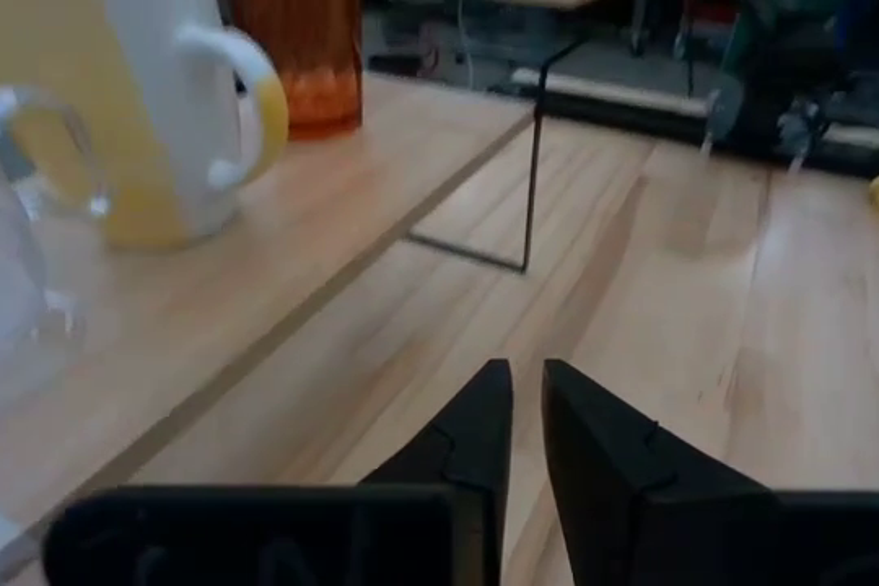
**Question:** Teleop check — nudging the hand 8.1 inches forward, would it still be short of the handle near x=227, y=46?
(A) Yes (B) No
**Answer:** (B)

**Question:** Is the mug near x=132, y=59 less than 20 inches from where the fingers end?
(A) No (B) Yes
**Answer:** (B)

**Question:** How far left or right of the fingertips is the handle near x=227, y=46?
(A) right 3.9 inches (B) left 3.9 inches
**Answer:** (B)

